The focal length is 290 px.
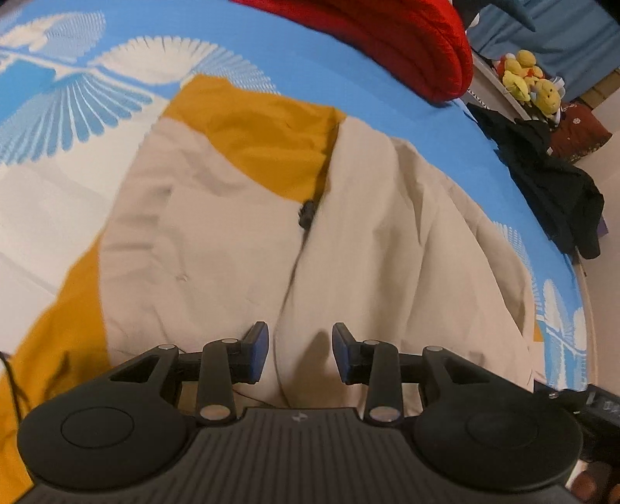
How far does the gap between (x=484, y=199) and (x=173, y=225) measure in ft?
1.773

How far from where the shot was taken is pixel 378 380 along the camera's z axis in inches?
2.96

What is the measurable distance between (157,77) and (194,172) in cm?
17.8

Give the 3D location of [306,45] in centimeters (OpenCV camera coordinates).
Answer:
(0.8, -39.2, 42.4)

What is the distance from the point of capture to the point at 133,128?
0.710 ft

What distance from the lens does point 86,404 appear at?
0.165ft

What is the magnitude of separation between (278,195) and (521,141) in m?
0.961

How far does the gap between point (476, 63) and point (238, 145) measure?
1.155 m

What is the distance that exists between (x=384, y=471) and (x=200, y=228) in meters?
0.184

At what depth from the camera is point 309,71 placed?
381 mm

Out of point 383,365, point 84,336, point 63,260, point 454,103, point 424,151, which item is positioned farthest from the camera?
point 454,103

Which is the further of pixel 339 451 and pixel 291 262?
pixel 291 262

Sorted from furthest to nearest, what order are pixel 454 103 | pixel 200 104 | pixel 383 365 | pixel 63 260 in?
1. pixel 454 103
2. pixel 200 104
3. pixel 63 260
4. pixel 383 365

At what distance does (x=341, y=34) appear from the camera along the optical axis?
0.477 metres

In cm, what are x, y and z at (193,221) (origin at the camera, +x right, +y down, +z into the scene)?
(-7.6, -2.6, 19.2)

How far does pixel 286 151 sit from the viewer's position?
243 mm

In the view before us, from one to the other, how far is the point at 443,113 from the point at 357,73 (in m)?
0.262

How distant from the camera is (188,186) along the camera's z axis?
0.625 feet

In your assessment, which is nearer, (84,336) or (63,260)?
(84,336)

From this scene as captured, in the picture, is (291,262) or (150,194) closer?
(150,194)

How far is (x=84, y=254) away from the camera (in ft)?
0.488

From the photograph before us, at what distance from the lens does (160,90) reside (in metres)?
0.246

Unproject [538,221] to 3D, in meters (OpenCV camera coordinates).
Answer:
(0.725, -0.112, 0.658)
